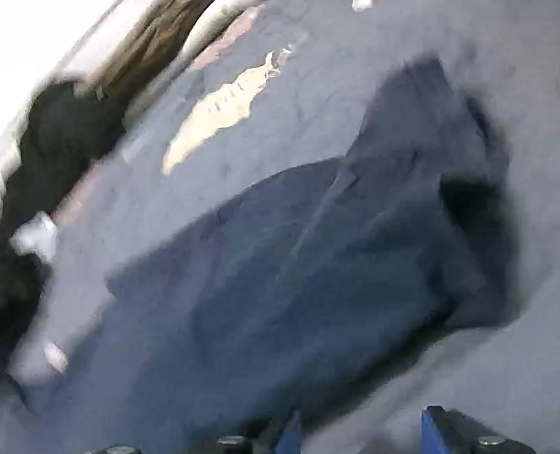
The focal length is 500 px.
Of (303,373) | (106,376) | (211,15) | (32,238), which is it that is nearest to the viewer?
(303,373)

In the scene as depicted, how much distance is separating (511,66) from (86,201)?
1027 millimetres

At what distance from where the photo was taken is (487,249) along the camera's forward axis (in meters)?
0.172

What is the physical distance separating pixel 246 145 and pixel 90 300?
0.858 feet

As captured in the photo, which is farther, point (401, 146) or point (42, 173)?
point (42, 173)

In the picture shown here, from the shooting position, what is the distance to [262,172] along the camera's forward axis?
1.331 feet

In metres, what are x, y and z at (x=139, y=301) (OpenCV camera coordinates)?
(-0.108, 0.053, 0.372)

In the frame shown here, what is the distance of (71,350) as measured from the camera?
18.17 inches

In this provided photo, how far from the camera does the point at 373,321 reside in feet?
0.576

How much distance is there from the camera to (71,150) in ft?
4.209

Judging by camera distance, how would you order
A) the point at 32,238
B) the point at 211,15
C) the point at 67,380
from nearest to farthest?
the point at 67,380 → the point at 32,238 → the point at 211,15

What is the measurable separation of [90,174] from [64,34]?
562 millimetres

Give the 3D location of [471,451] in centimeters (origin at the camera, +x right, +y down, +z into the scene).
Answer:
(3.6, 4.3, 8.6)

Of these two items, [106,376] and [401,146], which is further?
[106,376]

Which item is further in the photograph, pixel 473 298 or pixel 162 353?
pixel 162 353

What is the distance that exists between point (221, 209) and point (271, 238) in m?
0.078

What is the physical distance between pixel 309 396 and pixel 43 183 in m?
1.336

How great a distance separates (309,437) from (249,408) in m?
0.026

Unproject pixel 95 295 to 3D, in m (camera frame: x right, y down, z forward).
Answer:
(-0.216, 0.073, 0.560)

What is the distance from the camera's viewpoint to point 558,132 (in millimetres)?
186

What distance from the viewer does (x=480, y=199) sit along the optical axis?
0.594ft

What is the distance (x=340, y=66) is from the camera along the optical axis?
1.436 ft

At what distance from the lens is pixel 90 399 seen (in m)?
0.356
